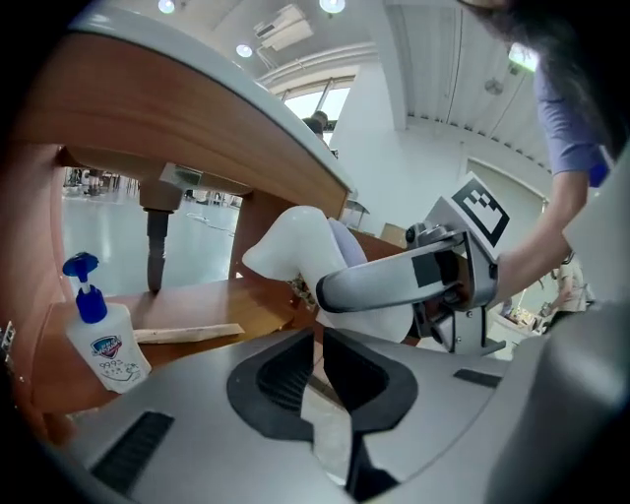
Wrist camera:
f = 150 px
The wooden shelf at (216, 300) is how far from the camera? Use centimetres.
31.1cm
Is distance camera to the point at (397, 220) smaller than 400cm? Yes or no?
yes
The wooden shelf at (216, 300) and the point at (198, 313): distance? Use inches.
2.4in
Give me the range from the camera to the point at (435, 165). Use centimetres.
172.9cm
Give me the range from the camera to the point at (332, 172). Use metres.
0.228m
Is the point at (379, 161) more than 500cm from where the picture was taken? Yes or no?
no
